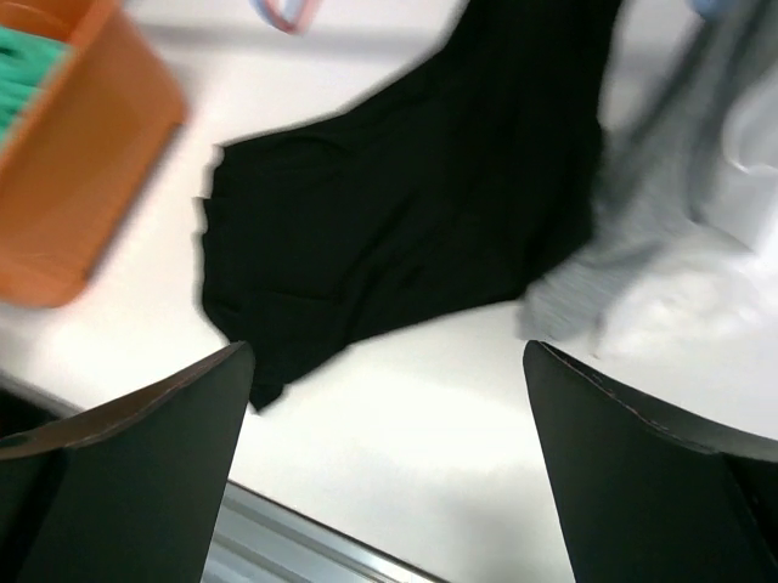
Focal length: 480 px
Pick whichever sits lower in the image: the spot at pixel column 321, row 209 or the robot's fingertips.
the robot's fingertips
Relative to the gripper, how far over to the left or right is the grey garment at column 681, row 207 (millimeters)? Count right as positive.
177
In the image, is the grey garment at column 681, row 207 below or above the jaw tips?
above
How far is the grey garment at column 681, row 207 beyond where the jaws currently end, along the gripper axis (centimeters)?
14.2
